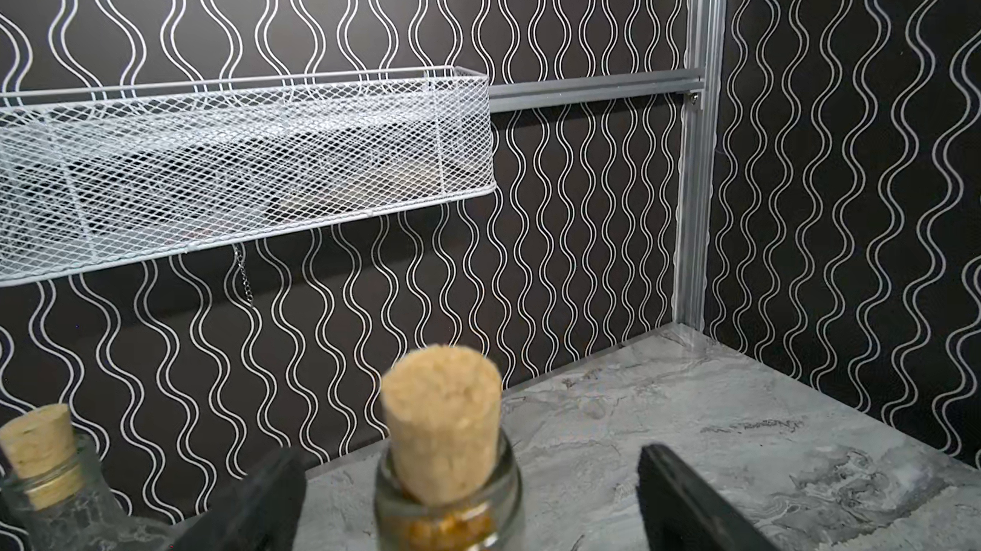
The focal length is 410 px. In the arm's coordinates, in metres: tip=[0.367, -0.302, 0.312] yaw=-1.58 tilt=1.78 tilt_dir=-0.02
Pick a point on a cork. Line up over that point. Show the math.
Cork: pixel (441, 401)
Going straight down, the gripper lands: below the picture
Error right in the picture ≈ -0.004 m
Error up in the picture ≈ -0.019 m, ignoring height (the point only appears above the landing spot because of the viewpoint)
Picture right, in the arm's axes = (cos(yaw), sin(yaw)) = (cos(-1.58), sin(-1.58)) = (-0.009, -1.000)
Picture up, in the arm's axes = (-sin(yaw), cos(yaw)) = (1.000, -0.009)
Move = error right · picture right + error up · picture up = -0.004 · (-0.009, -1.000) + (-0.019) · (1.000, -0.009) = (-0.019, 0.004) m
Goal = tip + move = (0.367, -0.302) + (-0.019, 0.004) = (0.348, -0.298) m
Length of the move = √((-0.019)² + 0.004²) = 0.019 m
Lined up before moving (within 0.02 m)? 0.019 < 0.02, so yes
